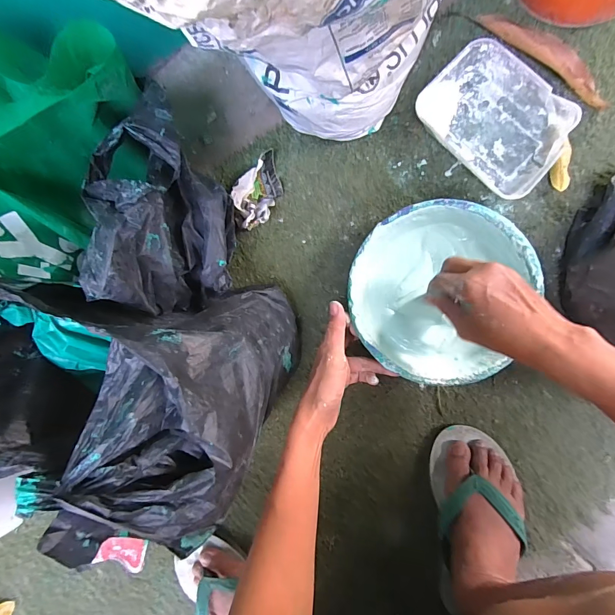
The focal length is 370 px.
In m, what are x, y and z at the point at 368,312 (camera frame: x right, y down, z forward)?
(0.071, 0.006, 0.439)

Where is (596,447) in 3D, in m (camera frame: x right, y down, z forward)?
(0.354, 0.172, 0.460)

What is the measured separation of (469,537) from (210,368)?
35.8cm

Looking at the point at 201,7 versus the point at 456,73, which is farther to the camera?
the point at 456,73

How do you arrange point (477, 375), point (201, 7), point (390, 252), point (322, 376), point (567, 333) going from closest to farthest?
point (201, 7), point (567, 333), point (322, 376), point (477, 375), point (390, 252)

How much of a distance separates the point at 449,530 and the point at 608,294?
1.042 ft

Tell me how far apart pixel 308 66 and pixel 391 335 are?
289 mm

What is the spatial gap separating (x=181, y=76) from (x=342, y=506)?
629mm

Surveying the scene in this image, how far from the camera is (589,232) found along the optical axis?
0.42 meters

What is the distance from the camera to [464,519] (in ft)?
1.42

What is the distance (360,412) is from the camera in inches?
19.32

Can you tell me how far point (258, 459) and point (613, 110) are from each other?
2.031 feet

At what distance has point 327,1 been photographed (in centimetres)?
23.4

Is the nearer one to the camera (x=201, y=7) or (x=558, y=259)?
(x=201, y=7)

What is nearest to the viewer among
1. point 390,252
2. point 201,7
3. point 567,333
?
point 201,7

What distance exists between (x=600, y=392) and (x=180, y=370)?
1.038ft

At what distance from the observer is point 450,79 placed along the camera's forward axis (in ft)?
1.52

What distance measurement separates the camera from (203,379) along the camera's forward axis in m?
0.31

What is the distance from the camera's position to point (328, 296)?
1.640 ft

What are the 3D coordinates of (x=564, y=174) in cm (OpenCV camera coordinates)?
(30.2, -15.5, 44.9)

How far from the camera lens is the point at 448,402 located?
1.572ft

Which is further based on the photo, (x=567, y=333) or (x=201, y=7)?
(x=567, y=333)

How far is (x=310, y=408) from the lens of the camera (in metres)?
0.36
